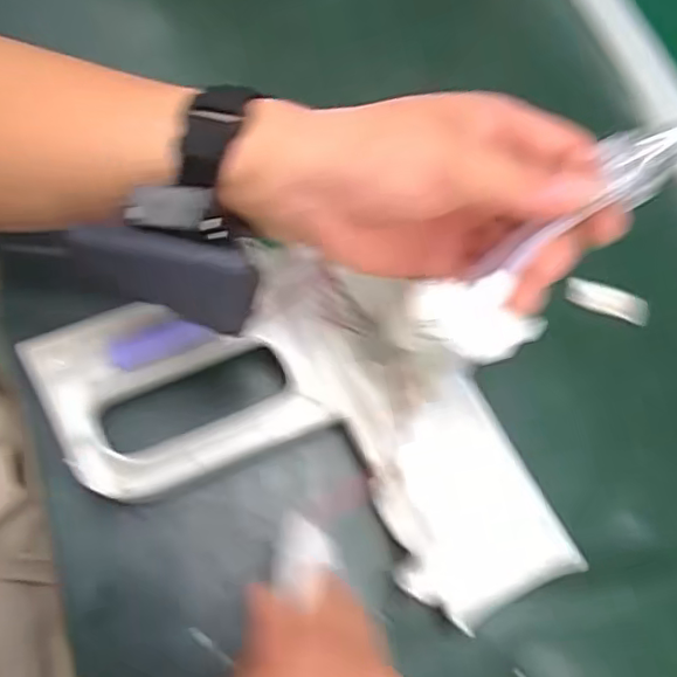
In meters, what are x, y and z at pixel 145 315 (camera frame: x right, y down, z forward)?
(-0.092, -0.011, 0.315)

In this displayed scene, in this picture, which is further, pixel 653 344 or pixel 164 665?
pixel 653 344

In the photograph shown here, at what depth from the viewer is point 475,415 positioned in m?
0.32

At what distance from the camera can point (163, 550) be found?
0.32 metres

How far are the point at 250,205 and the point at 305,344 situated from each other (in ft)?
0.32

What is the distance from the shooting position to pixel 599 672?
0.32 meters

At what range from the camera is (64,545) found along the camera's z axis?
315 mm

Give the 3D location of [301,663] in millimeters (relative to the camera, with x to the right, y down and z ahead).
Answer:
(-12, 102, 212)

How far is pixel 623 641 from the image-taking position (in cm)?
32.8

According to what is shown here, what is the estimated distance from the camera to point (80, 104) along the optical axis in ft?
0.83

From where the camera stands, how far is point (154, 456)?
300mm

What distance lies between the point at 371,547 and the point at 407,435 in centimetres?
5.6

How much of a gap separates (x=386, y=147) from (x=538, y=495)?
7.04 inches

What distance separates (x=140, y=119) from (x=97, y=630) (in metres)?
0.23

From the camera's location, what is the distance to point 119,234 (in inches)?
9.61

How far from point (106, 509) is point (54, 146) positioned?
0.17 metres

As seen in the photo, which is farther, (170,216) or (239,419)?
(239,419)

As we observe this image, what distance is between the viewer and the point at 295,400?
31.9 cm

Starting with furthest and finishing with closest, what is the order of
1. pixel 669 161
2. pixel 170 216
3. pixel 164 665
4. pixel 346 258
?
pixel 164 665, pixel 346 258, pixel 170 216, pixel 669 161

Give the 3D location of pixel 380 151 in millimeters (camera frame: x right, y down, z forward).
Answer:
(14, -64, 228)

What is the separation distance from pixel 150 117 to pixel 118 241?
51 millimetres

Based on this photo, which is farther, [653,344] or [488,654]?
[653,344]

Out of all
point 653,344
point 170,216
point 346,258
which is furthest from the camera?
point 653,344
